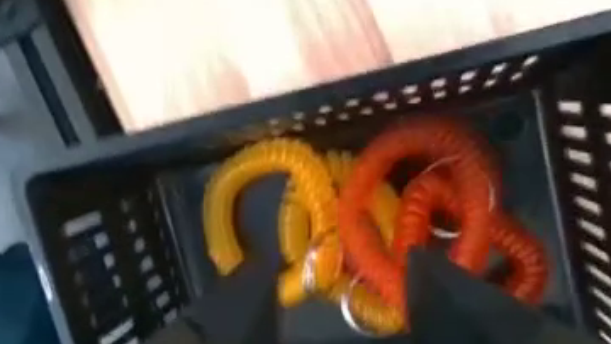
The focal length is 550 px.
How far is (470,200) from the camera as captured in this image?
0.527ft

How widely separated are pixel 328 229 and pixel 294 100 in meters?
0.055

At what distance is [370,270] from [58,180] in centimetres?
9.3

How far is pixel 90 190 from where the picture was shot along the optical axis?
16.4cm

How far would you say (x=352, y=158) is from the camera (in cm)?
17.4

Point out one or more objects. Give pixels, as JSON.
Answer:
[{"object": "yellow coil ring", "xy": [267, 214]}]

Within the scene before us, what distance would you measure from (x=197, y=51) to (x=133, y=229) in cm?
6.5

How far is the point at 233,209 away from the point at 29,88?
8.7cm

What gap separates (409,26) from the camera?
17.8 centimetres

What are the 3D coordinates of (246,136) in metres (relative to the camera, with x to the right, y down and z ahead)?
(-0.016, -0.010, 0.155)

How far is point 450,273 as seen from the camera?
0.089m

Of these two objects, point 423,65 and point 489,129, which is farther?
point 489,129

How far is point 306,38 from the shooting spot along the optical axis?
0.184 meters

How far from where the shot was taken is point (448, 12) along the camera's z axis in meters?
0.175

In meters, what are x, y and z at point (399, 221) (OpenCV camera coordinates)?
(0.028, 0.015, 0.168)

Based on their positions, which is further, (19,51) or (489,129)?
(19,51)

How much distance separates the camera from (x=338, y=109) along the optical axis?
0.454ft

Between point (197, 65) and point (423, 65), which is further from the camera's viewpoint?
point (197, 65)
